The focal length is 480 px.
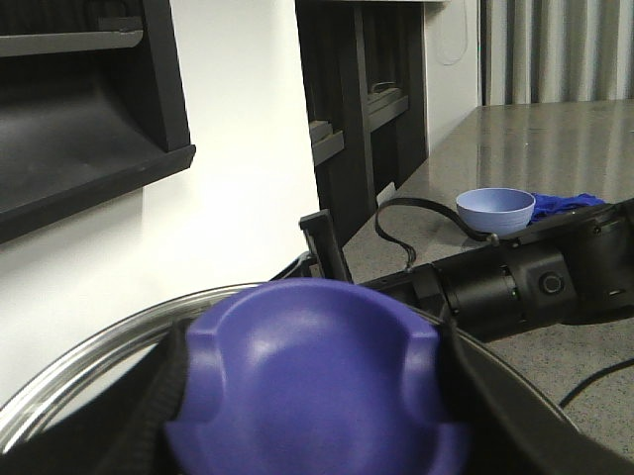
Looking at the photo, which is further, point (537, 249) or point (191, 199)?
point (191, 199)

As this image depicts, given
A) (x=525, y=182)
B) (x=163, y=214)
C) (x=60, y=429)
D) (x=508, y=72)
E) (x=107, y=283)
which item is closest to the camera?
(x=60, y=429)

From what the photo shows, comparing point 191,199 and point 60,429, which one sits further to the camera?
point 191,199

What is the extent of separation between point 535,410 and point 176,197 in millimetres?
532

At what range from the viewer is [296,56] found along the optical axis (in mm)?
785

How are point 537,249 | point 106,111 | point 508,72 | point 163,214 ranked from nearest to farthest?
point 537,249 < point 106,111 < point 163,214 < point 508,72

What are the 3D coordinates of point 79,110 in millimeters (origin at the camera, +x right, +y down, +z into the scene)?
(-203, -90, 417)

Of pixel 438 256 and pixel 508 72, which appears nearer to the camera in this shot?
pixel 438 256

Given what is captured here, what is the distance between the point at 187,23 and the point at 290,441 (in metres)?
0.558

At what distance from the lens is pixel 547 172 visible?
1.320m

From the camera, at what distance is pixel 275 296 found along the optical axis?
10.7 cm

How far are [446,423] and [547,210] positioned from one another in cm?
102.4

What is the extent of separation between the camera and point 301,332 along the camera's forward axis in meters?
0.105

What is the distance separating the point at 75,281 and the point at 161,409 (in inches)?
17.08

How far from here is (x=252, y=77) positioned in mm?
677

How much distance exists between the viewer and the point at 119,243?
497 millimetres

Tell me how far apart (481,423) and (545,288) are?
0.784ft

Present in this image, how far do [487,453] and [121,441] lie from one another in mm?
51

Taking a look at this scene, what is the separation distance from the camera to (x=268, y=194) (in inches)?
29.10

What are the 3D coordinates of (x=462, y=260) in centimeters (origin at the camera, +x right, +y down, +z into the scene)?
(9.1, 2.9, 30.7)

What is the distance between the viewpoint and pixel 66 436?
0.061m

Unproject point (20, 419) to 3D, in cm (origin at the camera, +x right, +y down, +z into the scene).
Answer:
(-13.5, 9.2, 22.1)

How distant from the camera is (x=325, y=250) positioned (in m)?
0.318
